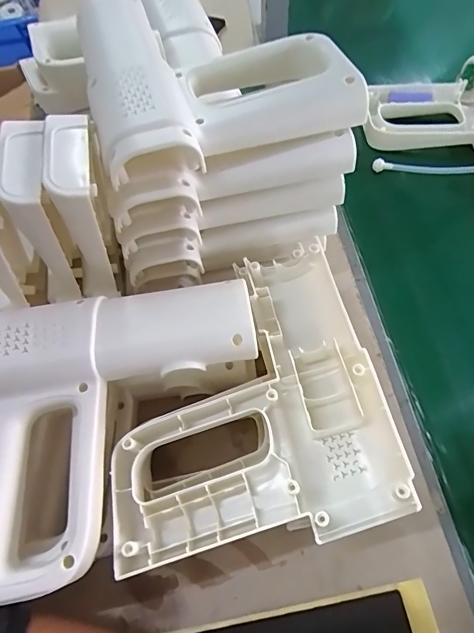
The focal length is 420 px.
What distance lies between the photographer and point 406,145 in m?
0.492

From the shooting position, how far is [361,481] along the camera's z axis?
0.266m

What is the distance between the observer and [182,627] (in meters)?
0.296

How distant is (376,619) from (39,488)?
25.7cm

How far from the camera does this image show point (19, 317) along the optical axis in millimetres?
288

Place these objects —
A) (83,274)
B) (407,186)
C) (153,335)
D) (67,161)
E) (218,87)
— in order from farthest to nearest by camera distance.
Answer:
(407,186)
(83,274)
(218,87)
(153,335)
(67,161)

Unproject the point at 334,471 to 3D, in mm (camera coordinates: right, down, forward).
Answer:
(65, 103, 274)

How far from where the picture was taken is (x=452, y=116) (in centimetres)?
48.8

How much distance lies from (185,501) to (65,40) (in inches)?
17.62

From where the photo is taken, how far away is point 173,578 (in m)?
0.311

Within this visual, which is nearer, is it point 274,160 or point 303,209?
point 274,160

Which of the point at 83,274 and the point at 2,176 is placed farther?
the point at 83,274

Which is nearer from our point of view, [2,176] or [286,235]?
[2,176]

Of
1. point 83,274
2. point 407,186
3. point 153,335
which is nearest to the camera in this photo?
point 153,335

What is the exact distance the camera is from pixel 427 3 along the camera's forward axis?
0.680 metres

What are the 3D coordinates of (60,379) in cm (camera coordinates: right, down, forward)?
(-11.5, 4.1, 27.5)

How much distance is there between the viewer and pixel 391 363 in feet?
1.201

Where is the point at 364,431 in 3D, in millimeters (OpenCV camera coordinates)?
(86, 78, 278)

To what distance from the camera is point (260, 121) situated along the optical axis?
11.29 inches

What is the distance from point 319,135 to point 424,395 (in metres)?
0.232

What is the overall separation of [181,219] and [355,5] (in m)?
0.643

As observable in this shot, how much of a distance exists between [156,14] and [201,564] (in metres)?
0.507

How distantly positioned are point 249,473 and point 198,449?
99mm
